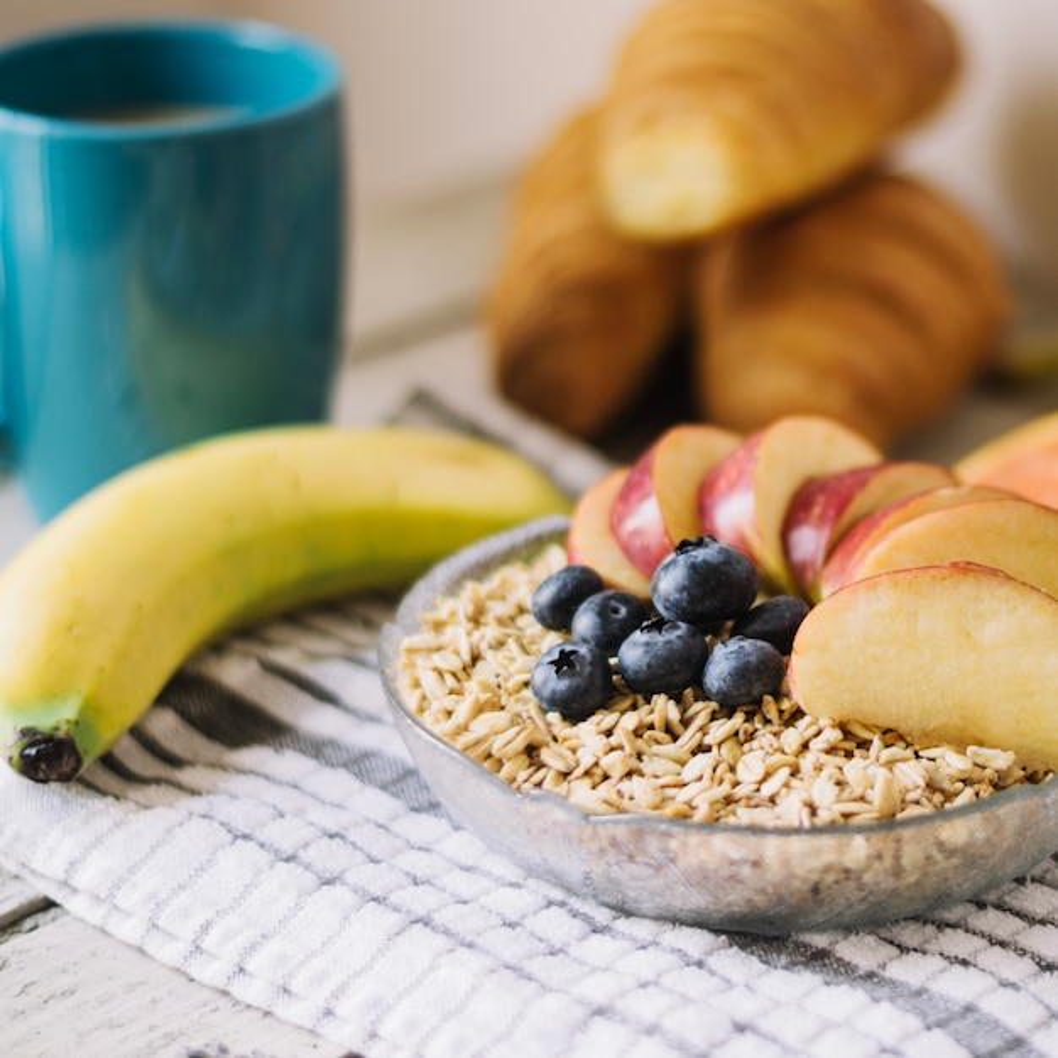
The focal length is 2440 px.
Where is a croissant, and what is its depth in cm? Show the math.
Location: (577, 296)
Opposite edges: (570, 120), (583, 435)
Apparent span = √((583 - 570)² + (435 - 120)²) = 315 px
Actual span ≈ 7.3 cm
Depth = focal length × actual span / apparent span = 2440 × 7.3 / 315 = 56.5 cm
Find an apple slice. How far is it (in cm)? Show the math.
Location: (891, 521)
Opposite edges: (820, 575), (1004, 489)
Apparent span = √((1004 - 820)² + (575 - 489)²) = 203 px
Actual span ≈ 3.5 cm
Depth = focal length × actual span / apparent span = 2440 × 3.5 / 203 = 42.1 cm
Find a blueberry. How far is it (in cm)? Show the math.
Location: (705, 582)
Opposite edges: (651, 588), (756, 577)
Apparent span = √((756 - 651)² + (588 - 577)²) = 106 px
Actual span ≈ 1.8 cm
Depth = focal length × actual span / apparent span = 2440 × 1.8 / 106 = 41.4 cm
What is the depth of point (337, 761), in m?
0.442
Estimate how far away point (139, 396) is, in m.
0.507
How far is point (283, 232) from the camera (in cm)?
50.7
